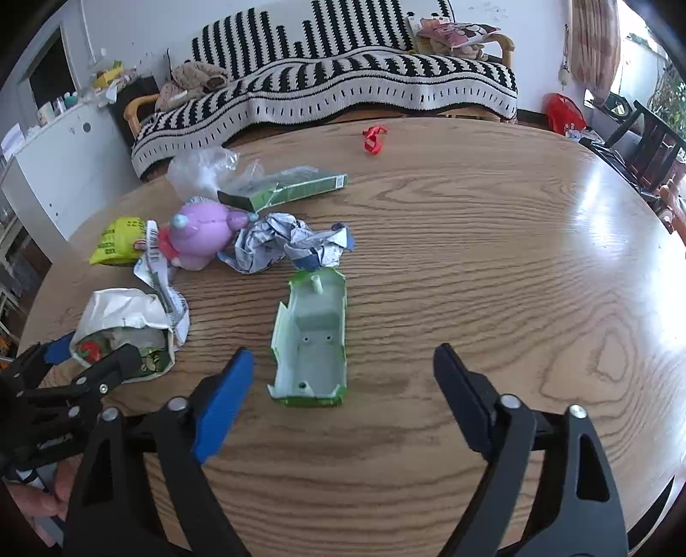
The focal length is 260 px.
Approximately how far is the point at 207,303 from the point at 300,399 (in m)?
0.113

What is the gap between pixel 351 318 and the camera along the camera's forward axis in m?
0.157

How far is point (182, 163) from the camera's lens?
248 millimetres

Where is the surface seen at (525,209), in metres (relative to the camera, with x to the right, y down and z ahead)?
(0.169, -0.066, 0.195)

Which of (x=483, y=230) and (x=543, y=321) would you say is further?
(x=483, y=230)

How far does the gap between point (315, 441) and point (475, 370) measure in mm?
93

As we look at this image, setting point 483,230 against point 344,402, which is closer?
point 344,402

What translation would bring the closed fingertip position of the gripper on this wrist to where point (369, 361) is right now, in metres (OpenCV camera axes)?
(0.013, 0.008, 0.010)

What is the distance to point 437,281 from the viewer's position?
0.164 meters

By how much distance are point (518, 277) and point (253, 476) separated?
0.207 m

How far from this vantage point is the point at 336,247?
0.508 ft

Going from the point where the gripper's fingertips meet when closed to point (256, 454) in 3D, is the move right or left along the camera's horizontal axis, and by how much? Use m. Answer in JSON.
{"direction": "left", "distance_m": 0.048}

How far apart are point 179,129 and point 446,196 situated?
1045 millimetres

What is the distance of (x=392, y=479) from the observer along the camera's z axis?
0.099 m

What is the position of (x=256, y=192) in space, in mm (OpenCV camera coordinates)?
(-62, -63, 173)

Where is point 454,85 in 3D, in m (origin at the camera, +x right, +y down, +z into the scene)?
(0.406, -0.716, 0.700)

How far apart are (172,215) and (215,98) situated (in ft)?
2.702

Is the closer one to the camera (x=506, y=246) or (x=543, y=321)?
(x=543, y=321)

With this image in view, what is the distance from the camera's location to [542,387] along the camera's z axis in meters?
0.110

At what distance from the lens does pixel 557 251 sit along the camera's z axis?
163mm

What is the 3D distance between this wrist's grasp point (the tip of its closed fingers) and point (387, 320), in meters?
0.036

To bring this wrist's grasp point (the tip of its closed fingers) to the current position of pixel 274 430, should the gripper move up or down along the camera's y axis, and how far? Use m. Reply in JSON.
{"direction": "down", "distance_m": 0.044}

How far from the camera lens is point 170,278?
0.627 feet

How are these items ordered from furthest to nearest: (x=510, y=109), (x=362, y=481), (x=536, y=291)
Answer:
(x=510, y=109)
(x=536, y=291)
(x=362, y=481)

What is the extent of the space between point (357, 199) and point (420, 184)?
64mm

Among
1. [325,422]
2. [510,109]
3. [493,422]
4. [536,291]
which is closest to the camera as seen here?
[493,422]

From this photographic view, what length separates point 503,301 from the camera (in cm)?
14.7
